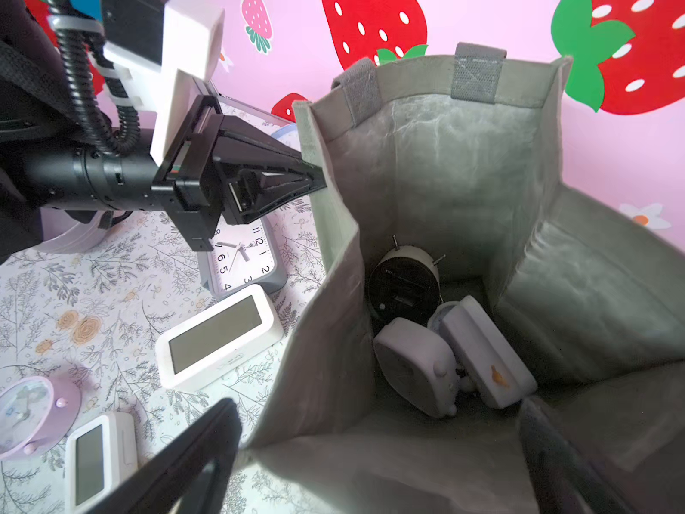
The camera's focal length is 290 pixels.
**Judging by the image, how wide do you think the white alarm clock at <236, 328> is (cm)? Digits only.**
8.0

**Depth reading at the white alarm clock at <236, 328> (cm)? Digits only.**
36.6

